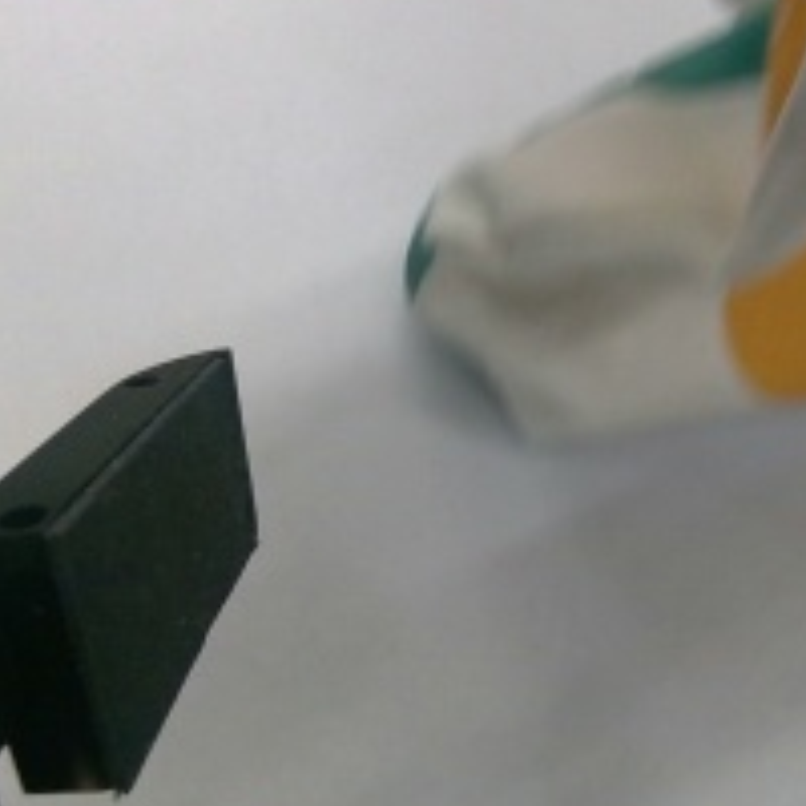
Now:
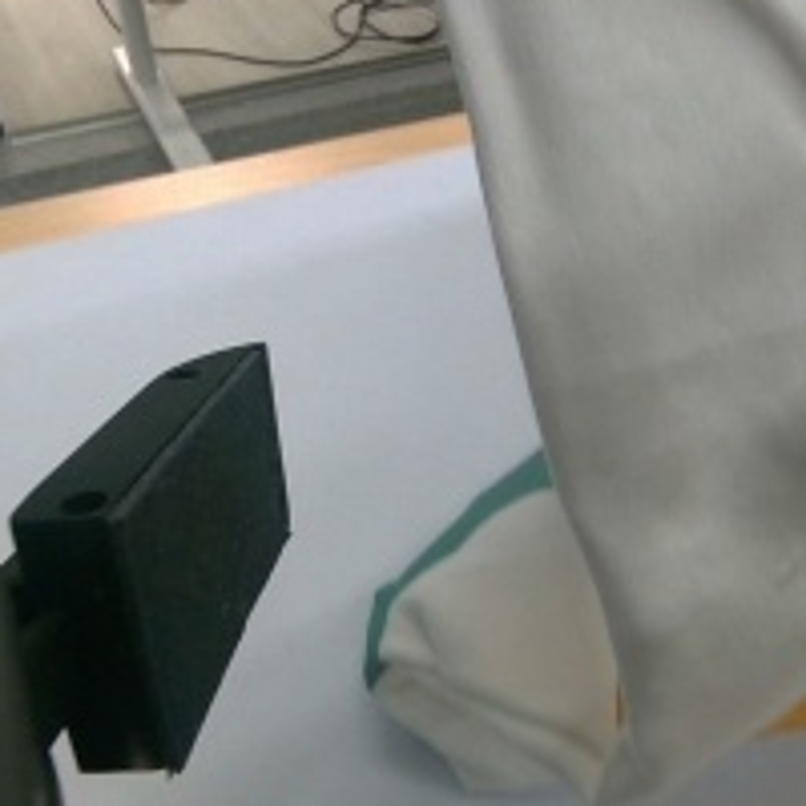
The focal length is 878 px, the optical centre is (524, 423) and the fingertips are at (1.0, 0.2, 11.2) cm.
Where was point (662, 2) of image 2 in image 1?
out of view
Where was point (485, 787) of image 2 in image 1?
[546, 428]
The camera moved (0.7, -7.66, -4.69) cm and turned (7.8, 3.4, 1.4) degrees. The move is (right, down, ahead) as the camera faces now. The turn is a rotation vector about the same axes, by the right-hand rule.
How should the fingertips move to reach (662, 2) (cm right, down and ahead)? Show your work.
Same point in image 1: out of view, so can't triangulate
Estimated depth ~ 13.4 cm
Right of the camera = (x - centre x) * depth / focal length = (662 - 524) * 13.4 / 878 = 2.1 cm
Down from the camera = (y - centre y) * depth / focal length = (2 - 423) * 13.4 / 878 = -6.4 cm
Offset = (right, down, depth) - fingertips = (2.1, -6.4, 13.4) - (1.0, 0.2, 11.2) = (1.1, -6.6, 2.2) cm
Between the fingers? no
